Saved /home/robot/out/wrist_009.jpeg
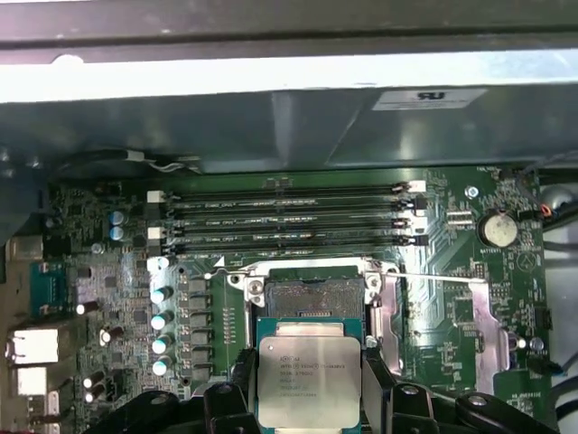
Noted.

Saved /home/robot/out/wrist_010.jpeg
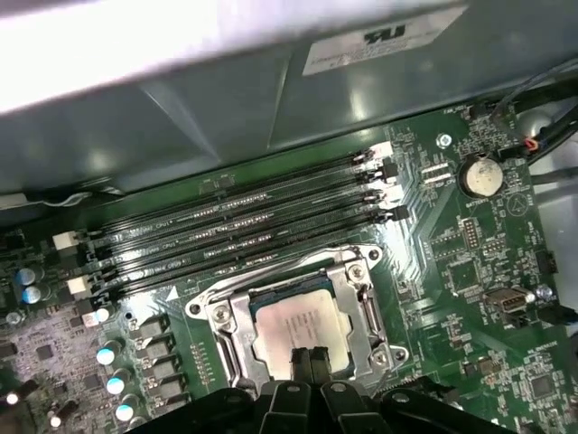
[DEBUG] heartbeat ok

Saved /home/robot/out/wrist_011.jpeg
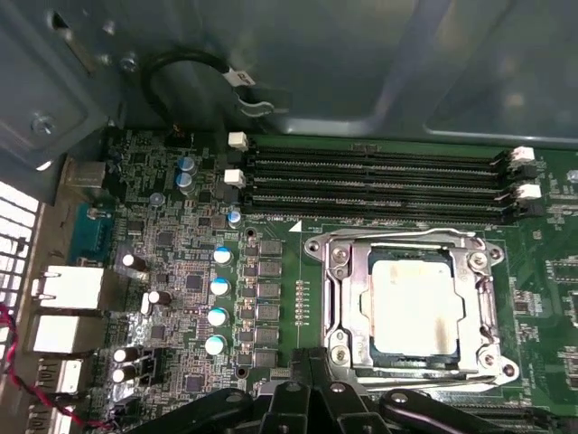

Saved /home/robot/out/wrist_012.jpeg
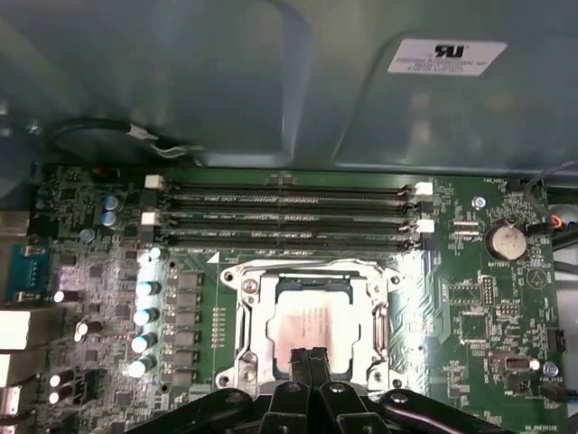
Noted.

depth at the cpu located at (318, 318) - 194 mm
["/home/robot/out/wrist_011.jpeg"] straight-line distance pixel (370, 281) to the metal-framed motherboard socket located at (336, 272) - 17 mm
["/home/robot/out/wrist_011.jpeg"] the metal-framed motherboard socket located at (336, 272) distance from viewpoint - 177 mm
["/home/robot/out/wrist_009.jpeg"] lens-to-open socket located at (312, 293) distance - 213 mm
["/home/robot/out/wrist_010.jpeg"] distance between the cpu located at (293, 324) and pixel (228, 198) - 70 mm
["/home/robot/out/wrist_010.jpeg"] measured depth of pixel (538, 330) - 199 mm
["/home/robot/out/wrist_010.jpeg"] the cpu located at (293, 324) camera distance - 177 mm
